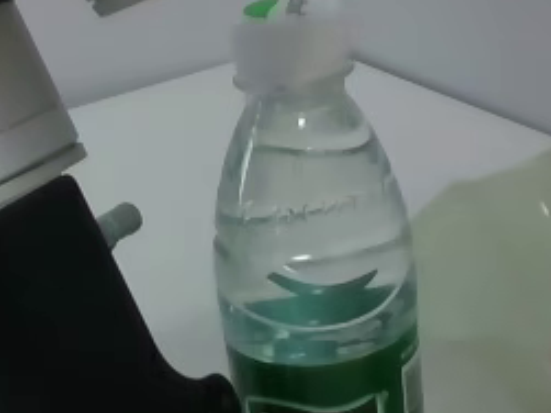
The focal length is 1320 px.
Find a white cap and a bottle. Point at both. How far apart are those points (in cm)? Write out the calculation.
White cap: pixel (293, 36), depth ≈ 35.1 cm
Bottle: pixel (317, 277), depth ≈ 37.7 cm
Offset across the image ≈ 6.2 cm
Depth offset = 37.7 − 35.1 = 2.6 cm
Straight-line distance = √(offset across the image² + depth offset²) = √(6.2² + 2.6²) = 6.7 cm
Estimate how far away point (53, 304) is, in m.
0.321
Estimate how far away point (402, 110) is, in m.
0.804
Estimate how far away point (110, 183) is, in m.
0.778
